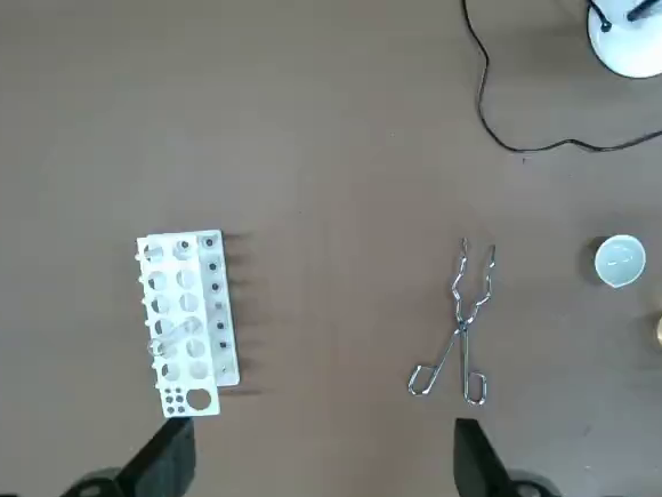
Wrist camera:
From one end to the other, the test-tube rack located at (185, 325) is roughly 222 mm.
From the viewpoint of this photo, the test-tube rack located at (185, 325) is 522 mm away.
